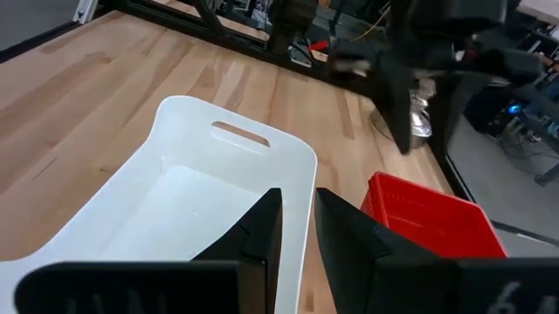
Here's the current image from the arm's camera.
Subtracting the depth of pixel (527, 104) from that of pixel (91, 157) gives -269.2 cm.
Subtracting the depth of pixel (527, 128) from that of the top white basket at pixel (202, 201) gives -285.6 cm.
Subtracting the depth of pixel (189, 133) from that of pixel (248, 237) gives -19.7 cm.
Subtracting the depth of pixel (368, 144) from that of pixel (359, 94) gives 16.2 cm.
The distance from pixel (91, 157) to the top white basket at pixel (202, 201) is 14.7 cm.
